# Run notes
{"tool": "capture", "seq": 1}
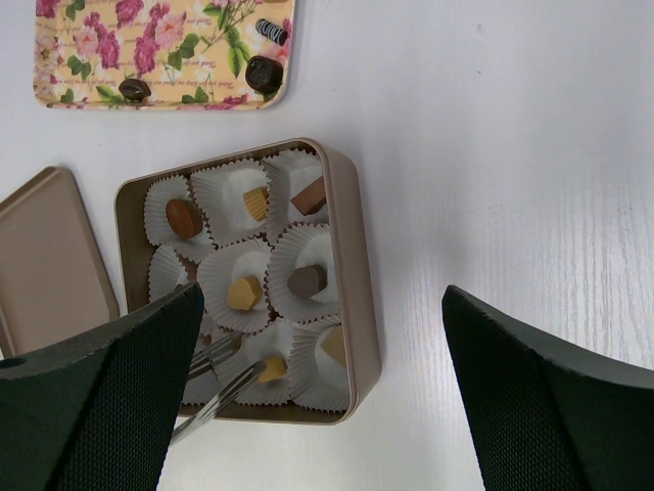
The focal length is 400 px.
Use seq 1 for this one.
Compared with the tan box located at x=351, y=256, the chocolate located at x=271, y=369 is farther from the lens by 5.1 cm.
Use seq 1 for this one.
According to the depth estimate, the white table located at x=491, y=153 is 26.1 cm from the camera.
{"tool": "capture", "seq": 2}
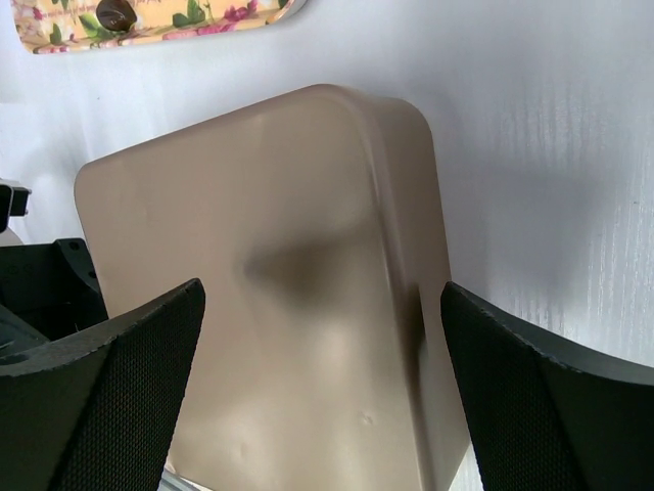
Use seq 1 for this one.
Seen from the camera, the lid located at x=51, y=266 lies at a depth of 43.2 cm.
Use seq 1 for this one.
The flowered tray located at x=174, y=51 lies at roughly 35.0 cm from the camera.
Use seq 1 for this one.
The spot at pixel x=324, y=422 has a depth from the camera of 25.6 cm.
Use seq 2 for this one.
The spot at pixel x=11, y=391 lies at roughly 6.0 cm from the camera.
